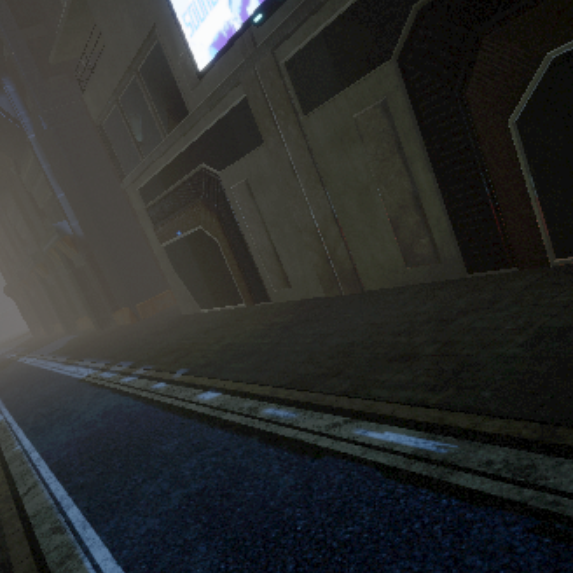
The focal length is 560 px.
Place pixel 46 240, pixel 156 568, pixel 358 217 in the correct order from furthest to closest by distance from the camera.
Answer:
pixel 46 240 → pixel 358 217 → pixel 156 568

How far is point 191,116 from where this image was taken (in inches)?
690

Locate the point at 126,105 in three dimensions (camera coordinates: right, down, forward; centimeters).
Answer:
(-610, -670, 2151)

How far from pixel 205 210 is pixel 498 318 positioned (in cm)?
1263

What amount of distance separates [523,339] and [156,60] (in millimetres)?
15176

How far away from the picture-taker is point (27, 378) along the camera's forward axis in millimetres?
27342

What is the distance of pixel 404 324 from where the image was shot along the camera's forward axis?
10462 mm

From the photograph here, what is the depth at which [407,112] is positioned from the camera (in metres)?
11.5

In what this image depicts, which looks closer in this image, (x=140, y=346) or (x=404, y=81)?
(x=404, y=81)

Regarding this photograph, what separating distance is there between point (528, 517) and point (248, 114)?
43.4 ft

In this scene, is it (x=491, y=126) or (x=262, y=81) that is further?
(x=262, y=81)

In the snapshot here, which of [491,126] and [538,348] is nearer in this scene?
[538,348]

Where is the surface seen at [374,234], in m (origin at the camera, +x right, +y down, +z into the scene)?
(1.97, -1.12, 13.51)

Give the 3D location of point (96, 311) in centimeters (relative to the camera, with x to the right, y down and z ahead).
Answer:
(-1234, 167, 3516)

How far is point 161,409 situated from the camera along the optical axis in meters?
11.4

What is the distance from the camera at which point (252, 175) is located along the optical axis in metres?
16.4

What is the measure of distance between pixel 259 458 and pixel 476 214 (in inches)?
261

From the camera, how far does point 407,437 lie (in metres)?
6.34

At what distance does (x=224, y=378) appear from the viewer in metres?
11.7

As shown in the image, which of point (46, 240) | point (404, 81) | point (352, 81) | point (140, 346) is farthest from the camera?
point (46, 240)

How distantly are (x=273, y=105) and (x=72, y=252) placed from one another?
2265cm

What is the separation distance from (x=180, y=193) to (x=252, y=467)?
15040 mm

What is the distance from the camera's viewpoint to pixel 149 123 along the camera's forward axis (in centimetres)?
2064
